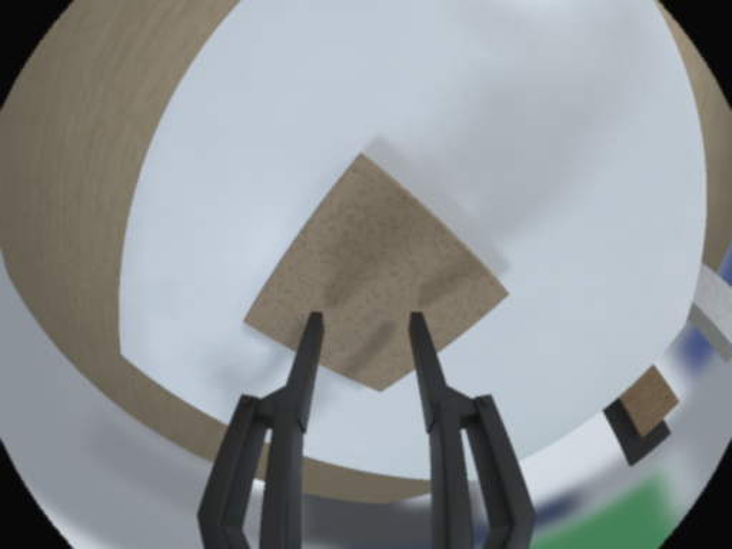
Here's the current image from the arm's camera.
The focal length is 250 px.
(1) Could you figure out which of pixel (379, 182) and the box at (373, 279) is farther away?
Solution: the box at (373, 279)
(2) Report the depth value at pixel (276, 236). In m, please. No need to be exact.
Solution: 0.14 m
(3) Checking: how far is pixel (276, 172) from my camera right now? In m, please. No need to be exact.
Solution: 0.12 m
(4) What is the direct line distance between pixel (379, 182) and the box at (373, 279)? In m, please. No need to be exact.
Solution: 0.05 m
